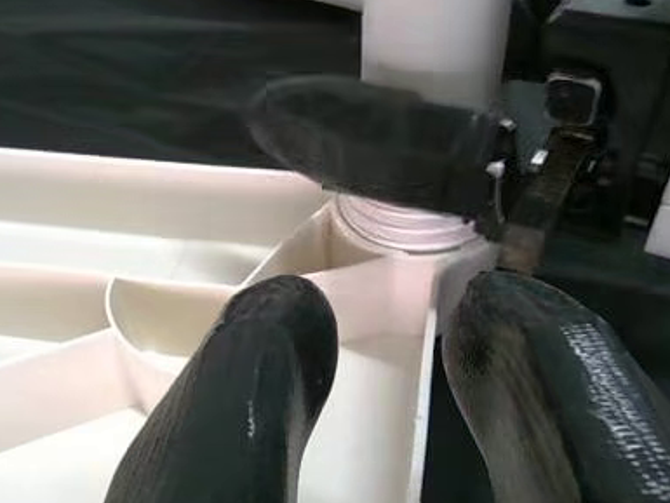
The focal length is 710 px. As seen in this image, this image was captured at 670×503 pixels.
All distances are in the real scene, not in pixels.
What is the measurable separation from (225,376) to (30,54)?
366mm

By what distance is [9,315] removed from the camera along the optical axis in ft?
0.73

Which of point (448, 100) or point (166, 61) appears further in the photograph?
point (166, 61)

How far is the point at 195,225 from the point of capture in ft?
0.84

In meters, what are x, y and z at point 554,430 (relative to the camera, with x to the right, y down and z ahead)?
(0.020, 0.017, 0.066)

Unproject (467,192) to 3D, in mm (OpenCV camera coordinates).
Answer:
(33, -15, 181)

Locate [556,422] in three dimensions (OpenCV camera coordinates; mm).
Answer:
(20, 16, 66)

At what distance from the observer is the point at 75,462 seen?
0.616 feet

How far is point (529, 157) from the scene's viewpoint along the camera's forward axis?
7.21 inches

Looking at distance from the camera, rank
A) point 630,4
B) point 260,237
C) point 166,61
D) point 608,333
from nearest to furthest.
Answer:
point 608,333, point 630,4, point 260,237, point 166,61

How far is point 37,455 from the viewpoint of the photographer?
0.626ft

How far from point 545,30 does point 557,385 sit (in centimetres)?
12.4

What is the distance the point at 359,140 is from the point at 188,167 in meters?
0.08

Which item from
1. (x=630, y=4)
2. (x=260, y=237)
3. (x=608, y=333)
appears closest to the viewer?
(x=608, y=333)

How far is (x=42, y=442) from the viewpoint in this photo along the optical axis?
194mm

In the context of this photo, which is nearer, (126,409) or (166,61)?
(126,409)

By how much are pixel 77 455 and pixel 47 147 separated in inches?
6.68

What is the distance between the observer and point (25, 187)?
0.26 meters

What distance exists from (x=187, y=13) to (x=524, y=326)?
1.257ft

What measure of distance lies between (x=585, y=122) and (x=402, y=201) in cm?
4.9

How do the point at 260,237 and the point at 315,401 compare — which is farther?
the point at 260,237

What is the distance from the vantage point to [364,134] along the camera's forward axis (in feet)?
0.60

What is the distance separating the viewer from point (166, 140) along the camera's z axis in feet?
1.04
